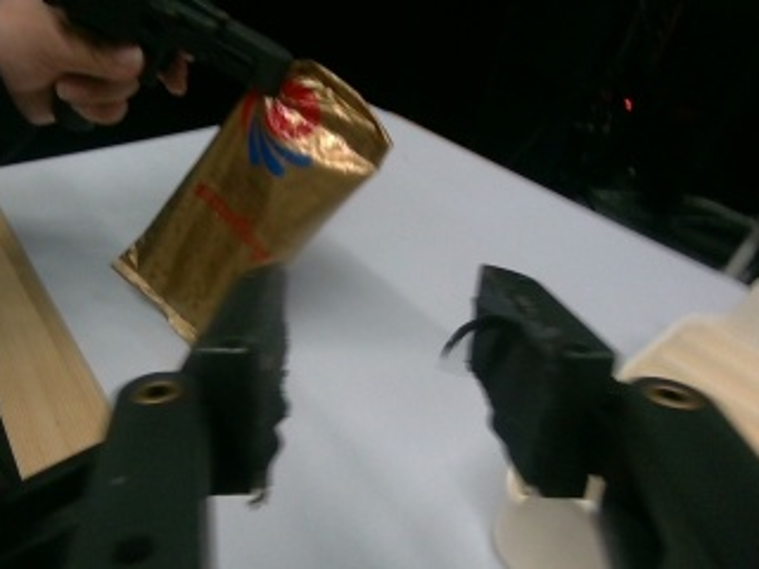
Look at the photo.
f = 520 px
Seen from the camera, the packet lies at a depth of 0.286m.
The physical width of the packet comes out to 0.086m.
